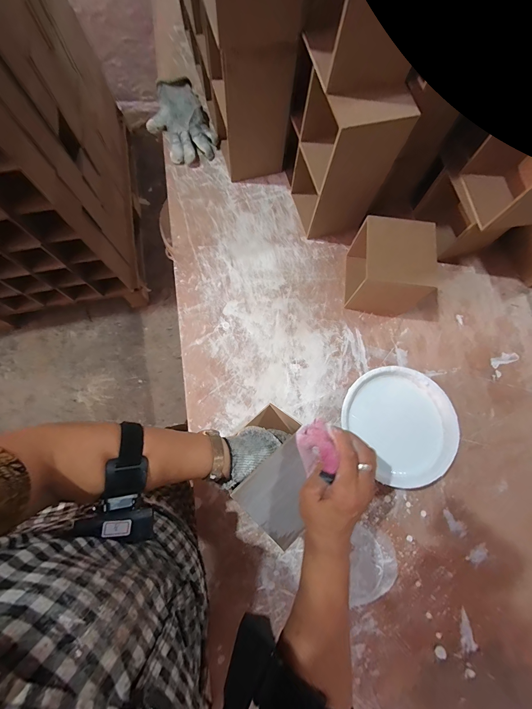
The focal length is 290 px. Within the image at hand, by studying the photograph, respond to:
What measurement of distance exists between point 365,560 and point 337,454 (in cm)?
27.1

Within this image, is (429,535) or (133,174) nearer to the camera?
(429,535)

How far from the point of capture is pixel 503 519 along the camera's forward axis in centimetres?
45.4

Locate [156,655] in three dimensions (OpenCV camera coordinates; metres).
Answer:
(-0.071, 0.194, 0.185)

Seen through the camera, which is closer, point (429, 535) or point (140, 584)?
point (140, 584)

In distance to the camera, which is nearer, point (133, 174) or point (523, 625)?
point (523, 625)

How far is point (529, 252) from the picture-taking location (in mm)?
516

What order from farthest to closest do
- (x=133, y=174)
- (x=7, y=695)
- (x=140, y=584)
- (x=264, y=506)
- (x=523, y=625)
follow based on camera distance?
(x=133, y=174) > (x=523, y=625) > (x=264, y=506) > (x=140, y=584) > (x=7, y=695)

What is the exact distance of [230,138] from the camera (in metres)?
0.495

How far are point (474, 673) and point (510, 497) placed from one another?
0.246 metres

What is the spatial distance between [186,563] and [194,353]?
29.5cm

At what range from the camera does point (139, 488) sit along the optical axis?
28.2 cm

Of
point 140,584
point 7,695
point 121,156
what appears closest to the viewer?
point 7,695

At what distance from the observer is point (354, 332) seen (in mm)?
523

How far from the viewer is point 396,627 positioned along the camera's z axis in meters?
0.411

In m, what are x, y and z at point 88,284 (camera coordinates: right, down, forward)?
(-0.639, -0.254, 1.036)

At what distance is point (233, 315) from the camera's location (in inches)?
20.43

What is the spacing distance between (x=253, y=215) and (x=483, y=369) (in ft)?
1.700

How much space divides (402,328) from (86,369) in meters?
1.199

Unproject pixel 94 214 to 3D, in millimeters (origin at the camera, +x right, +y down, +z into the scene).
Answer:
(-537, -440, 900)

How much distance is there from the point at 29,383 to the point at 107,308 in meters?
0.452

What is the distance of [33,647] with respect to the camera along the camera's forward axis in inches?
5.54

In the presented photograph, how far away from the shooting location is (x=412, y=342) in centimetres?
52.5
